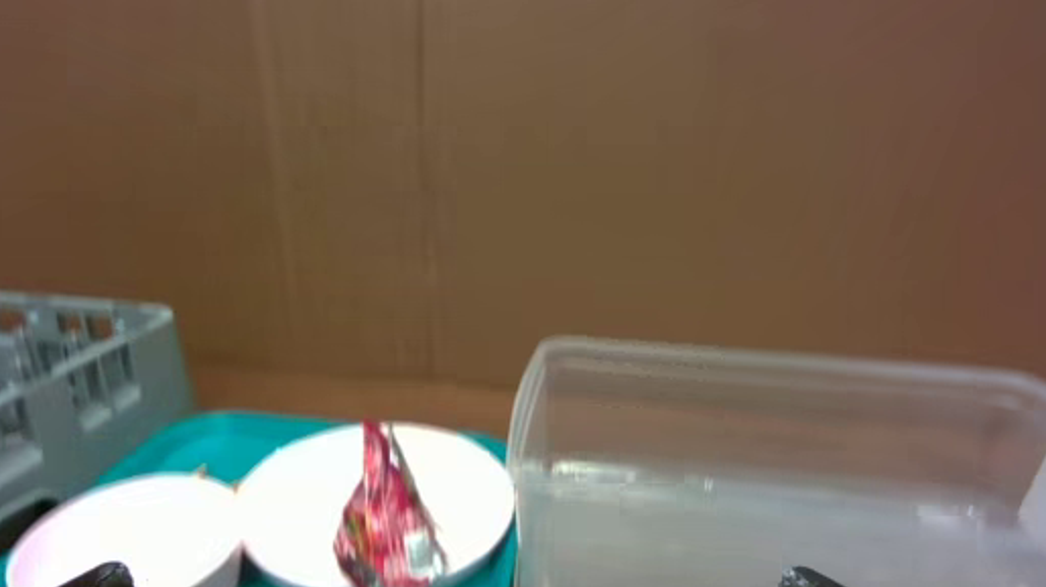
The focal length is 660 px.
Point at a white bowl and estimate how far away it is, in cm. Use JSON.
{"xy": [157, 523], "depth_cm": 39.9}
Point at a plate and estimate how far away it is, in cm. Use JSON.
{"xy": [297, 486], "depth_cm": 46.6}
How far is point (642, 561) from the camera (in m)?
0.400
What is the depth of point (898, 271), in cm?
53.2
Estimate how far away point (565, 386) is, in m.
0.465
